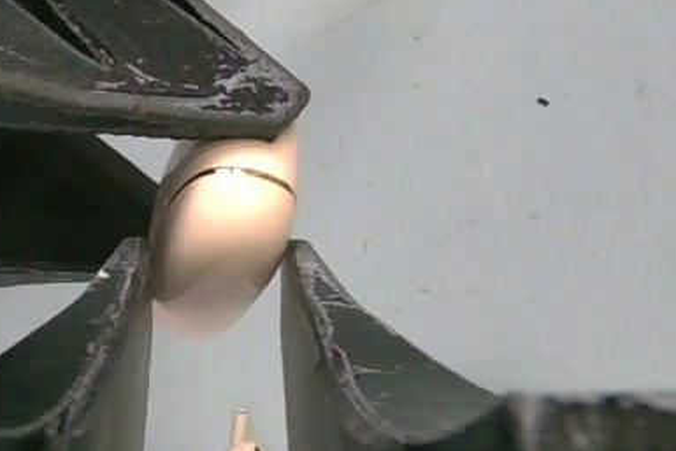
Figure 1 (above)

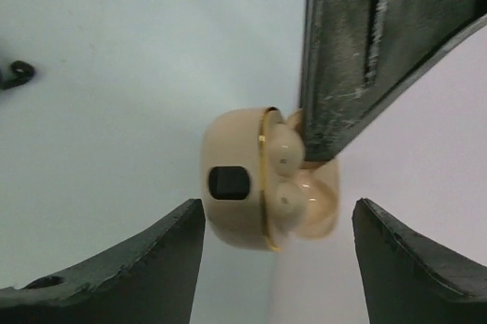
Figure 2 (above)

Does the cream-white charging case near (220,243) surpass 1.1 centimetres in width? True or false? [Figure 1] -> true
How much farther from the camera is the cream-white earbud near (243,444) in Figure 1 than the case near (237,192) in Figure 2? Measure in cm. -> 26.4 centimetres
